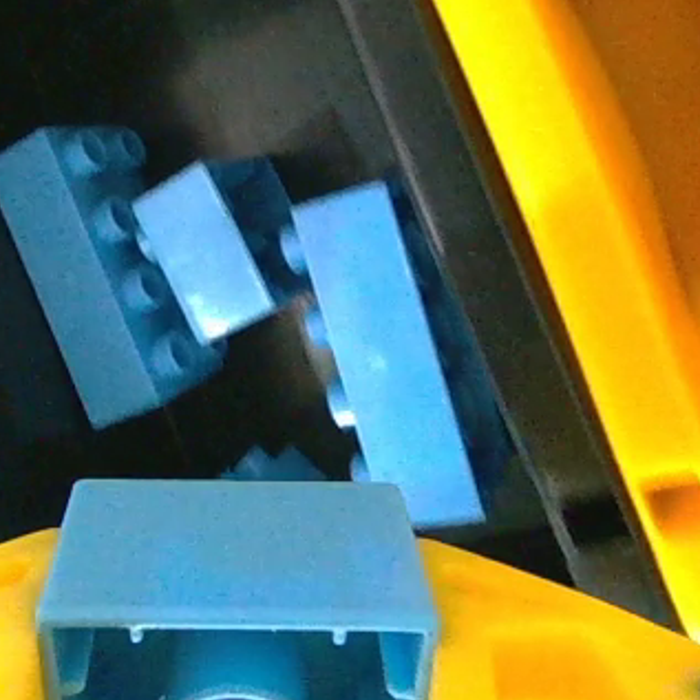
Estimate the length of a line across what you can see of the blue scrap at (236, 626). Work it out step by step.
Actual span ≈ 3.2 cm
Endpoints: (38, 626), (438, 626)
Span in pixels = 438 - 38 = 400 px
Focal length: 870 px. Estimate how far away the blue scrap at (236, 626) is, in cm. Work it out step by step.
Depth = focal length * actual span / span in pixels = 870 * 3.2 / 400 = 7.0 cm
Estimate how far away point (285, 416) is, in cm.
20.5
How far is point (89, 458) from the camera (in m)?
0.19
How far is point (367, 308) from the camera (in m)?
0.16
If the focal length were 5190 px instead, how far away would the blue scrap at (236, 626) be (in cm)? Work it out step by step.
Depth = focal length * actual span / span in pixels = 5190 * 3.2 / 400 = 41.5 cm
